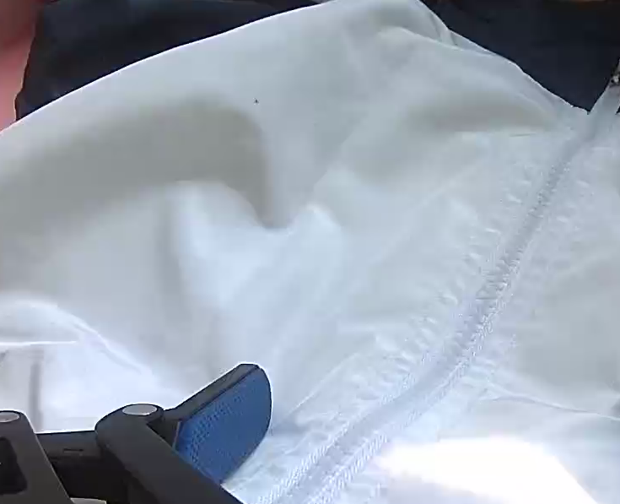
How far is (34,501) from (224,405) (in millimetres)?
52

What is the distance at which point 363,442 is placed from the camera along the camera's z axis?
12.9cm

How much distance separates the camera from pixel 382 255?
0.168m

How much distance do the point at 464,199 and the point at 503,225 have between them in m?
0.015

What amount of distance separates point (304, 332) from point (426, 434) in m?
0.040

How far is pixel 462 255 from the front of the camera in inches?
6.54

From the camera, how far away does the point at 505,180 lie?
0.184 m

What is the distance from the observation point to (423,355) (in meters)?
0.145

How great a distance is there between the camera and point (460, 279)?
0.160 m

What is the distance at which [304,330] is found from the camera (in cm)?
15.3

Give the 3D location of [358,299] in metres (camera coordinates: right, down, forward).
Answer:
(0.012, 0.012, 0.159)

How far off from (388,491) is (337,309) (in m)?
0.050

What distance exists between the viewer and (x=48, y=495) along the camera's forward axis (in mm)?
72

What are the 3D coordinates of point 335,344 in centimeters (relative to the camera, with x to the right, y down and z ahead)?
(0.6, 2.2, 15.0)

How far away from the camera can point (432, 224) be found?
17.4 centimetres

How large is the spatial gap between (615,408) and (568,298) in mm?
34

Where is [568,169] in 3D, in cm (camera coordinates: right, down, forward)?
(8.2, -2.6, 18.8)
